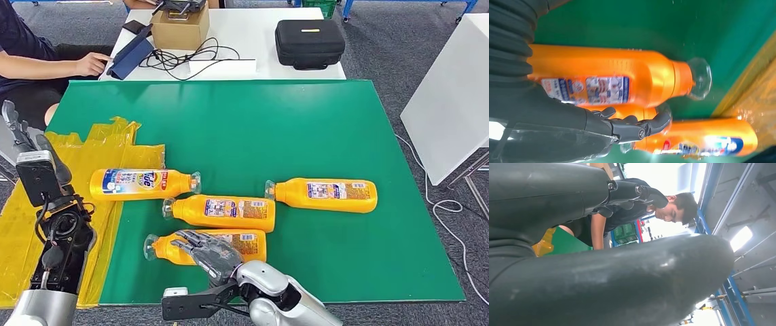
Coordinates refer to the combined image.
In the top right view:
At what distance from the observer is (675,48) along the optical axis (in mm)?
233

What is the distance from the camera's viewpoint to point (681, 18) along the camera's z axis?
0.205m

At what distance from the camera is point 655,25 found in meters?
0.209

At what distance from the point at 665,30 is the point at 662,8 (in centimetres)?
3.0

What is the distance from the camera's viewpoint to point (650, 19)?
0.204 metres

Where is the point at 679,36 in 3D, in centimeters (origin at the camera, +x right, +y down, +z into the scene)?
(7.2, -7.2, 22.1)

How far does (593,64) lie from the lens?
194mm

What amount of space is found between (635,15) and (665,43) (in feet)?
0.205

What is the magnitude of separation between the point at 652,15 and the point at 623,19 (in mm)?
39

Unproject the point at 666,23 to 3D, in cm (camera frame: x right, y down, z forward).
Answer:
(4.9, -8.6, 20.8)

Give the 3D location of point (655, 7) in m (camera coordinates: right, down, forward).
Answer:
(0.032, -0.101, 0.195)

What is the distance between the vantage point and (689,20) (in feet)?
0.680

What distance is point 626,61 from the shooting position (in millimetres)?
201

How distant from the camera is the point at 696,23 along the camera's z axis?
0.211 metres

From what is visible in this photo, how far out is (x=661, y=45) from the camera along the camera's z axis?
0.229 meters
